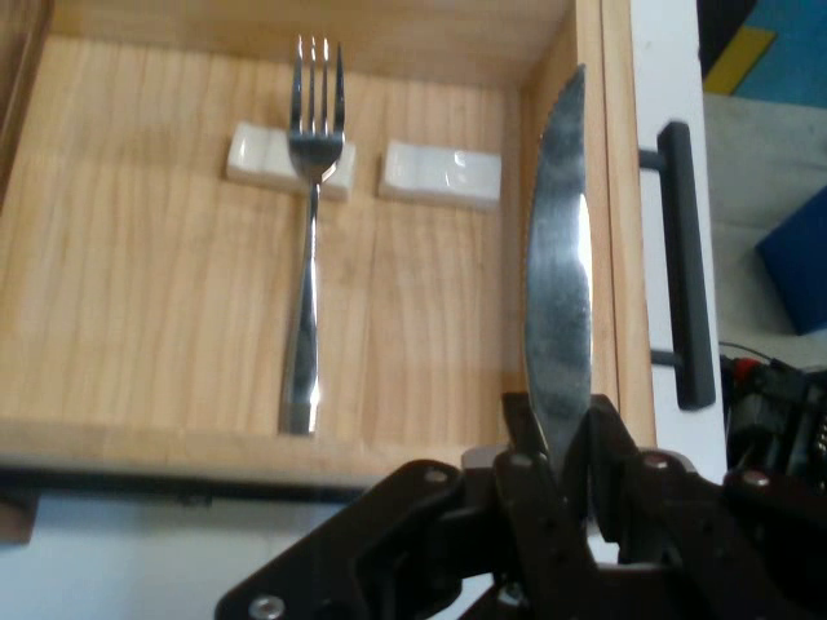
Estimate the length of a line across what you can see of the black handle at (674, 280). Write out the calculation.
True span ≈ 17.1 cm
Edge pixels: (660, 134), (688, 410)
Span in pixels = sqrt((688 - 660)^2 + (410 - 134)^2) = 277 px
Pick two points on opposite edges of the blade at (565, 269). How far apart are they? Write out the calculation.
True span ≈ 1.4 cm
Edge pixels: (526, 269), (591, 269)
Span in pixels = 591 - 526 = 65 px
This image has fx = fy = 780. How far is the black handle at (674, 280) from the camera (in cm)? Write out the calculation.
Distance from the camera = focal length * true span / span in pixels = 780 * 17.1 / 277 = 48.2 cm
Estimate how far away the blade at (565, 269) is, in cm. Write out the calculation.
Distance from the camera = focal length * true span / span in pixels = 780 * 1.4 / 65 = 16.8 cm
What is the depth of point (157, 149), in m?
0.480
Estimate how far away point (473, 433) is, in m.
0.447
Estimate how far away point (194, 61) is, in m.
0.505
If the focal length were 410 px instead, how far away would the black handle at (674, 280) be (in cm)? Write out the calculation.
Distance from the camera = focal length * true span / span in pixels = 410 * 17.1 / 277 = 25.3 cm
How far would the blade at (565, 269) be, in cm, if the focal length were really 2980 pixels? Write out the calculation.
Distance from the camera = focal length * true span / span in pixels = 2980 * 1.4 / 65 = 64.2 cm
